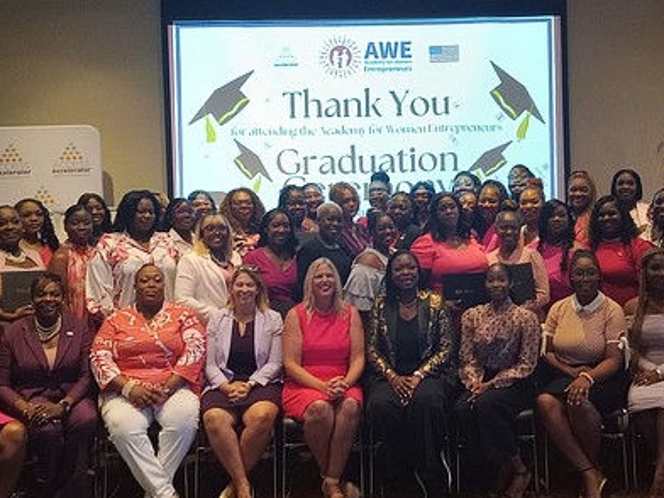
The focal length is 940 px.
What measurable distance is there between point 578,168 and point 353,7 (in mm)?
2560

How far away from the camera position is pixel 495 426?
199 inches

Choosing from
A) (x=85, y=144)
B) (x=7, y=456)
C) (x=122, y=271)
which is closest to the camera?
(x=7, y=456)

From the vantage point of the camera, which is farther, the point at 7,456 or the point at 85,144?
the point at 85,144

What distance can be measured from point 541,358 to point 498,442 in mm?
623

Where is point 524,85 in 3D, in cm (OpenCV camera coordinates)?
(175, -149, 839)

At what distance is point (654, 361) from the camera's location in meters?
5.18

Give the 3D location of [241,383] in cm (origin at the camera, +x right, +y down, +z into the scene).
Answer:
(-50, 74, 526)

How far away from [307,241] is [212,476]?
5.21ft

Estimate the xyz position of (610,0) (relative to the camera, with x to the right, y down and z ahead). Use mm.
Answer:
(2600, -2315, 8493)

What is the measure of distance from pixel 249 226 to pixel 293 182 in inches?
83.5

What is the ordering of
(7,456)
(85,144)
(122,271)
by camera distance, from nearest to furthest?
(7,456) < (122,271) < (85,144)

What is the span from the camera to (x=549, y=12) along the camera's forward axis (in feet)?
27.3

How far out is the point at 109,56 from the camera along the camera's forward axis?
28.7ft

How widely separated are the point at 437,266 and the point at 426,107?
3.03 metres

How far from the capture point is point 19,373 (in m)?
5.10

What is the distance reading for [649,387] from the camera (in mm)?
5050

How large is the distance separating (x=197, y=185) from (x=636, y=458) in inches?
187

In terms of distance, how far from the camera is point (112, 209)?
8.96 meters

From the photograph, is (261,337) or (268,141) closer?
(261,337)

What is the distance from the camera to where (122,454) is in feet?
16.5

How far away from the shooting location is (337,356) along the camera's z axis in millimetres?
5352

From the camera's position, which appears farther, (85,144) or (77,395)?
(85,144)
